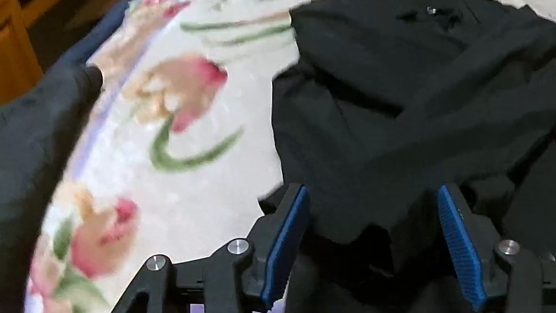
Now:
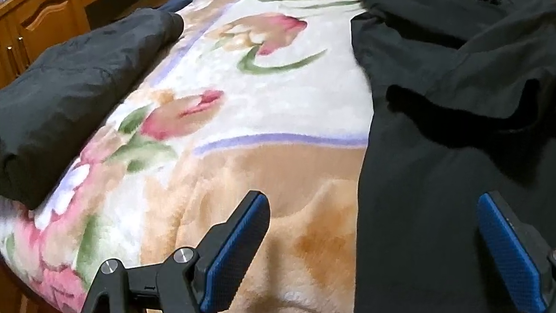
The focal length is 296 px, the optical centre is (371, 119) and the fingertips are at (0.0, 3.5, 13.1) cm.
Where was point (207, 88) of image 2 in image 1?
[121, 197]
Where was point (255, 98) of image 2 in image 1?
[166, 224]
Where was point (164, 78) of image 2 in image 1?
[84, 169]
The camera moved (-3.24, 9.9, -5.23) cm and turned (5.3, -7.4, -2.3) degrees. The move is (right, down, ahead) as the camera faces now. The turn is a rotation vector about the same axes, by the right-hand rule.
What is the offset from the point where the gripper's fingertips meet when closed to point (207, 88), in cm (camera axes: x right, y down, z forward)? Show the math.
Same point in image 1: (121, 197)
Lens distortion: too large to triangulate
Depth ≈ 23.7 cm
Right of the camera ≈ -14.9 cm
Down from the camera ≈ -2.8 cm
From the fingertips = (right, down, depth) - fingertips = (-14.9, -2.8, 23.7) - (0.0, 3.5, 13.1) = (-14.9, -6.3, 10.6) cm
If I closed now, would that point be between the fingertips? no
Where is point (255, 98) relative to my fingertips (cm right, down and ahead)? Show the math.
Same point in image 1: (166, 224)
Lens distortion: too large to triangulate
Depth ≈ 22.5 cm
Right of the camera ≈ -9.4 cm
Down from the camera ≈ -1.7 cm
From the fingertips = (right, down, depth) - fingertips = (-9.4, -1.7, 22.5) - (0.0, 3.5, 13.1) = (-9.4, -5.2, 9.4) cm
If I closed now, would that point be between the fingertips? no
